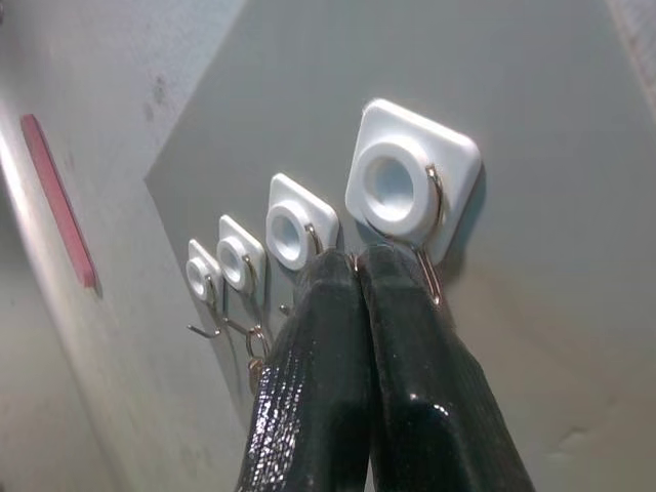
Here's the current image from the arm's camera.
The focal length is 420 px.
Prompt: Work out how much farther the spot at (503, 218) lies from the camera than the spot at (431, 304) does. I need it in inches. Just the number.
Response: 1.3

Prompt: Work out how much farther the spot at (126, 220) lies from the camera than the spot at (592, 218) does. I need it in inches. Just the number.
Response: 13.0

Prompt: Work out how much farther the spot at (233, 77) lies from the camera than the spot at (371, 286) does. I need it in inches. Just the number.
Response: 4.3

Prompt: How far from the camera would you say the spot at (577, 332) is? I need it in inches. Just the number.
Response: 3.9

